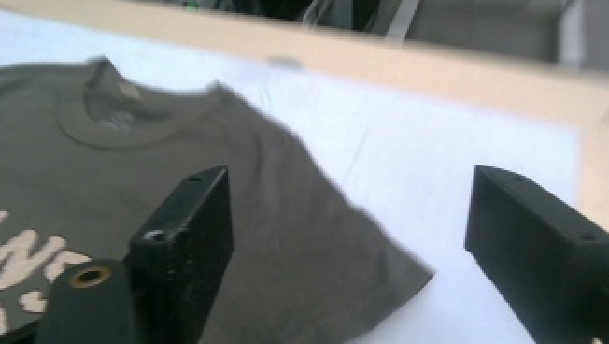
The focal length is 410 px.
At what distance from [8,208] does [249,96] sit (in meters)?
0.171

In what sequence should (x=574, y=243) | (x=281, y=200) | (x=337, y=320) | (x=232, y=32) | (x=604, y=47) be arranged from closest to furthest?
1. (x=574, y=243)
2. (x=337, y=320)
3. (x=281, y=200)
4. (x=232, y=32)
5. (x=604, y=47)

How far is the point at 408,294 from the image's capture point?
0.195 metres

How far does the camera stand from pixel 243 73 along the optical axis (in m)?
0.326

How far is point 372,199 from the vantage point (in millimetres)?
234

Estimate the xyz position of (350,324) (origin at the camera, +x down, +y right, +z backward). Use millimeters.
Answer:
(69, 21, -183)

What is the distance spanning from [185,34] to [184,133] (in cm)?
17.1

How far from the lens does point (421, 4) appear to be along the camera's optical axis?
1.669m

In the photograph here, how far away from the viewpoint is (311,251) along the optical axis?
21.4cm

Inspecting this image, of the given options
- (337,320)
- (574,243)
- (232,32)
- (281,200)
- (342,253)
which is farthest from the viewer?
(232,32)

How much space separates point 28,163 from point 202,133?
0.121m

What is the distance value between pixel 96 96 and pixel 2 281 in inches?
6.18

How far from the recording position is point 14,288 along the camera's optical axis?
217 mm

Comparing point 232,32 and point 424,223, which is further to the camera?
point 232,32

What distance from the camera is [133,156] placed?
275 mm

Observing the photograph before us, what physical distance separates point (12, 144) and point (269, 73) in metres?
0.194

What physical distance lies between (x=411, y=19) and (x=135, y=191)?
150.2cm

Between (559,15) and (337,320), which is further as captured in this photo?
(559,15)

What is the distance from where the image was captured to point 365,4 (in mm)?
1533

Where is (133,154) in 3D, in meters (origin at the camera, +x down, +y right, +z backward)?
(-0.012, -0.115, -0.275)

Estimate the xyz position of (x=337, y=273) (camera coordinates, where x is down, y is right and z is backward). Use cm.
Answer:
(5.1, 1.7, -20.5)

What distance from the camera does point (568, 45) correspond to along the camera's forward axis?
1.294m
